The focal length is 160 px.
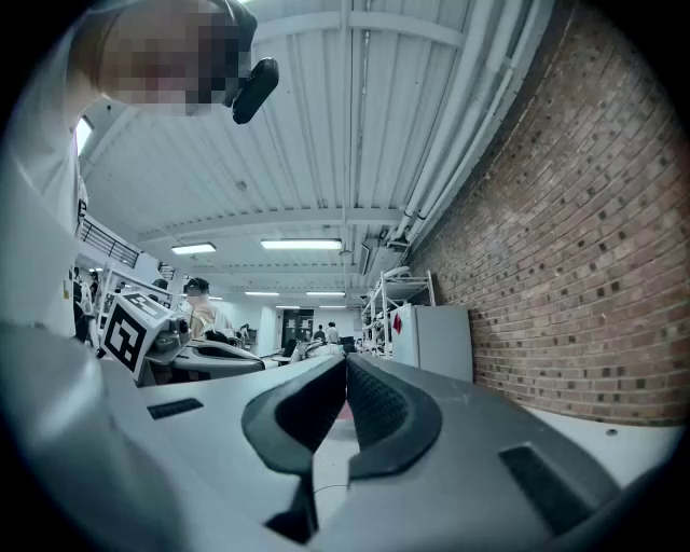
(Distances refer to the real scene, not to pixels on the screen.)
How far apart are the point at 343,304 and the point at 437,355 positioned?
338.0cm

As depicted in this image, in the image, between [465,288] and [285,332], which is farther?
[285,332]

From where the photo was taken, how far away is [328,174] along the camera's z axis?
5.306 ft

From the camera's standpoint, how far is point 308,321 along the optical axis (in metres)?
4.357

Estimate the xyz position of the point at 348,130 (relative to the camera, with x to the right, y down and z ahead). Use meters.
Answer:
(0.005, -1.261, 1.168)

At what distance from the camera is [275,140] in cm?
120.5

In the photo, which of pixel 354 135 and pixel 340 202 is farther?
pixel 340 202

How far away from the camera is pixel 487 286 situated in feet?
3.348

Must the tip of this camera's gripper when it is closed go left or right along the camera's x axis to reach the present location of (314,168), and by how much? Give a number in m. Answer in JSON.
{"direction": "left", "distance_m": 0.357}

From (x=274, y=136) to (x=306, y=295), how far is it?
3.770m

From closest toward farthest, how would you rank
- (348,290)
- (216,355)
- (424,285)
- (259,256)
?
(216,355)
(424,285)
(259,256)
(348,290)

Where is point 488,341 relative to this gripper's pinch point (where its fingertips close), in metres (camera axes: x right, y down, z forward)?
(1.079, 0.468, 0.844)

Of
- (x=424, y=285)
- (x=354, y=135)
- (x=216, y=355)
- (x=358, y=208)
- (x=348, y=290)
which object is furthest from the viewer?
(x=348, y=290)

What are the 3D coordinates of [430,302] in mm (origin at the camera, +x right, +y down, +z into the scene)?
(956, 342, 1745)

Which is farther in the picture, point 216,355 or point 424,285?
point 424,285

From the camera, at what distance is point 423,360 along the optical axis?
40.67 inches

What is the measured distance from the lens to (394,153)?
4.481 feet

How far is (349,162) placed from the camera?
1.480 meters

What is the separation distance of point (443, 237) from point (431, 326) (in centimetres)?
105.9

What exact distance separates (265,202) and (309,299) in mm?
2996

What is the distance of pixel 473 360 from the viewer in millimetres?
1077

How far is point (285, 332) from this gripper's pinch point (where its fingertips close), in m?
4.823

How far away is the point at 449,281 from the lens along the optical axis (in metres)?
1.557

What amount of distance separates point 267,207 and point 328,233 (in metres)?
1.037

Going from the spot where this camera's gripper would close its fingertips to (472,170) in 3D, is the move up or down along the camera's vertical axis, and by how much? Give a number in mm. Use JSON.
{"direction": "up", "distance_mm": 941}

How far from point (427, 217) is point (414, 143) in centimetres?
76.8

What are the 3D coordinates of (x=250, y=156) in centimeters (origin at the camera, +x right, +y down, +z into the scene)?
(-101.3, -120.8, 132.2)
